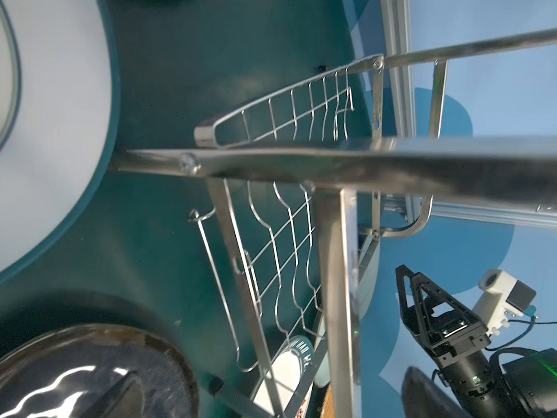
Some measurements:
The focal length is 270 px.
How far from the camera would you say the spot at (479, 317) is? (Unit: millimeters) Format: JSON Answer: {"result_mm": 334}
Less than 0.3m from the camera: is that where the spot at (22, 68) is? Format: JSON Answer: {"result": true}
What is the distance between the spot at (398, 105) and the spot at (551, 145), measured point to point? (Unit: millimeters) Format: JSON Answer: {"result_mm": 448}
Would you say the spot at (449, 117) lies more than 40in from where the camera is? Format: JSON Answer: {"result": false}
